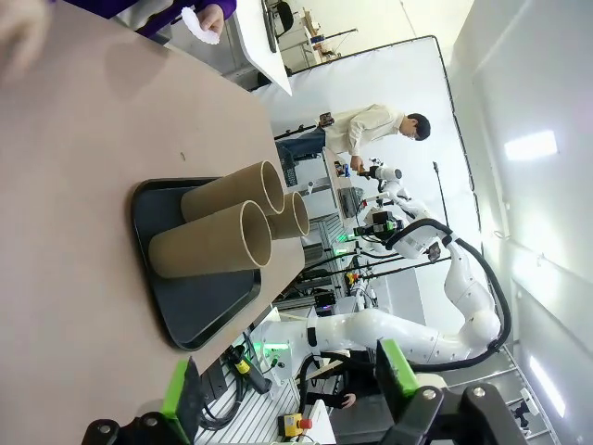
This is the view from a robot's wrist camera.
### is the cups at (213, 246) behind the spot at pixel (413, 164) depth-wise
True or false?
False

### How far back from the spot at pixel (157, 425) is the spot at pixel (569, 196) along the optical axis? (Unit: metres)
2.00 meters

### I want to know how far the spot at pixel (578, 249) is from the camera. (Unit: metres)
2.05 meters

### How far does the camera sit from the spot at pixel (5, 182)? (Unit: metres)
0.24 meters

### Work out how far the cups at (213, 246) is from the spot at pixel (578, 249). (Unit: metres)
2.98 meters

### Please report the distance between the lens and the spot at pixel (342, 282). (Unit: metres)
2.49 meters

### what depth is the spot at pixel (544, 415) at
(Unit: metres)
2.38 meters

